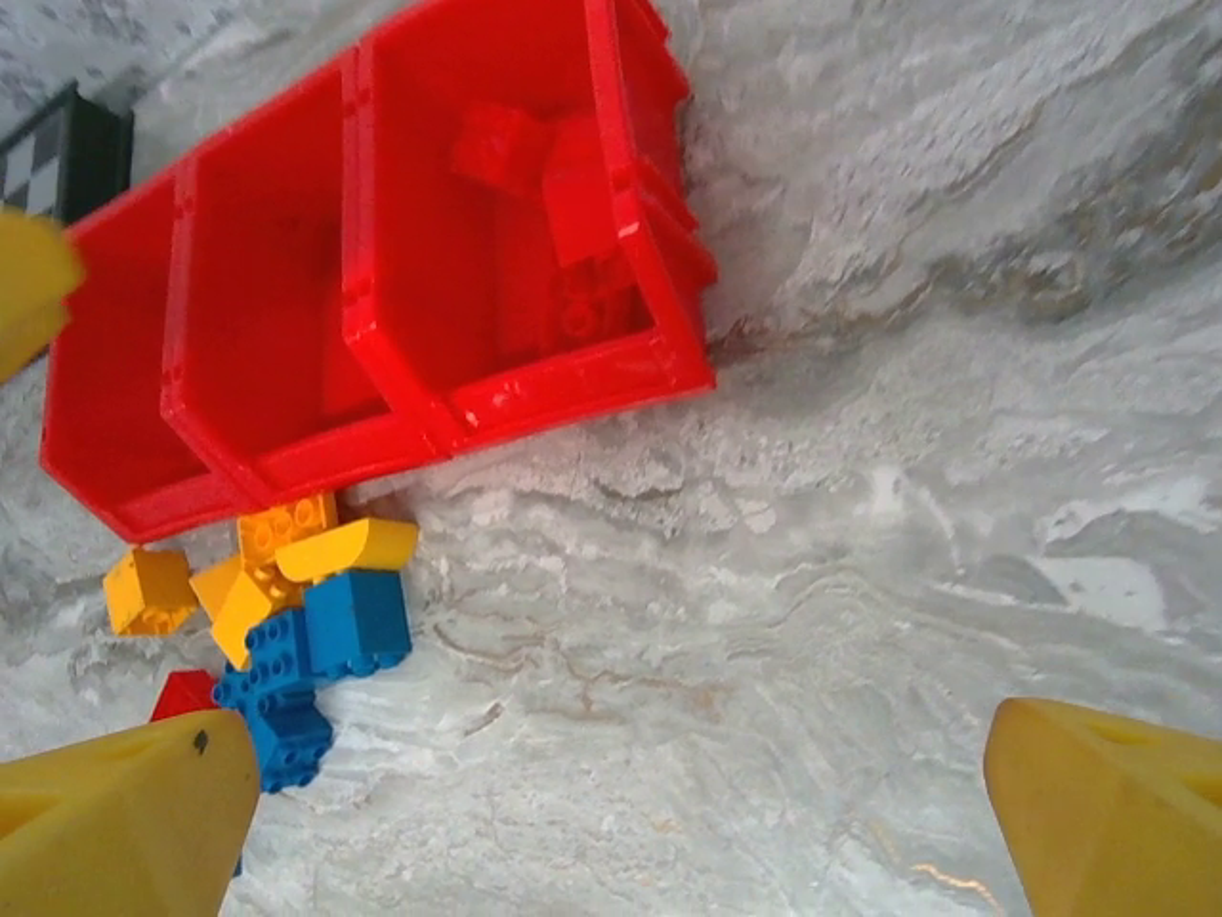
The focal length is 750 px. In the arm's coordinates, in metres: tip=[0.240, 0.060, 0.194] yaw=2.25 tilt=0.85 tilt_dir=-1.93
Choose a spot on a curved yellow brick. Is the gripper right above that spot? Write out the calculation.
Curved yellow brick: at (371, 543)
Spot straight below the gripper: (893, 684)
Error right in the image ≈ -0.212 m
Error up in the image ≈ 0.062 m
Image right, in the arm's axes = (cos(yaw), sin(yaw)) = (cos(2.25), sin(2.25)) = (-0.628, 0.778)
Image up, in the arm's axes = (-sin(yaw), cos(yaw)) = (-0.778, -0.628)
Move = error right * image right + error up * image up = -0.212 * (-0.628, 0.778) + 0.062 * (-0.778, -0.628) = (0.085, -0.204) m
Target = tip + move = (0.240, 0.060) + (0.085, -0.204) = (0.325, -0.144) m
Distance to move = sqrt(0.085^2 + (-0.204)^2) = 0.221 m
Lined up (within 0.02 m)? 0.221 >= 0.02, so no
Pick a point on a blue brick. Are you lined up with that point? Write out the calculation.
Blue brick: at (358, 606)
Spot straight below the gripper: (893, 684)
Error right in the image ≈ -0.218 m
Error up in the image ≈ 0.034 m
Image right, in the arm's axes = (cos(yaw), sin(yaw)) = (cos(2.25), sin(2.25)) = (-0.628, 0.778)
Image up, in the arm's axes = (-sin(yaw), cos(yaw)) = (-0.778, -0.628)
Move = error right * image right + error up * image up = -0.218 * (-0.628, 0.778) + 0.034 * (-0.778, -0.628) = (0.110, -0.191) m
Target = tip + move = (0.240, 0.060) + (0.110, -0.191) = (0.350, -0.131) m
Distance to move = sqrt(0.110^2 + (-0.191)^2) = 0.220 m
Lined up (within 0.02 m)? 0.220 >= 0.02, so no
